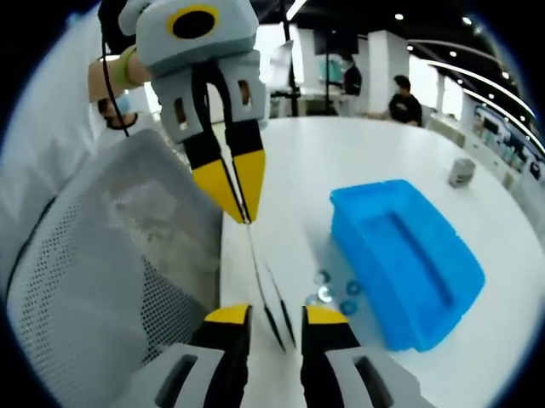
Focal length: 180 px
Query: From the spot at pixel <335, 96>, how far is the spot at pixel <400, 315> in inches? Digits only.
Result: 83
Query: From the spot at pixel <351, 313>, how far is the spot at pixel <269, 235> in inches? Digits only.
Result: 5
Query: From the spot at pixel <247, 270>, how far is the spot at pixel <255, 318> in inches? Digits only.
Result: 2
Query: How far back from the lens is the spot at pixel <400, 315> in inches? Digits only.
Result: 4
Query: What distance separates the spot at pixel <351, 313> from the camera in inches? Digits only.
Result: 5
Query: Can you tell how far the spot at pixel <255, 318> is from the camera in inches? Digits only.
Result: 6
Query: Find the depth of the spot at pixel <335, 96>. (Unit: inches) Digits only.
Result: 62
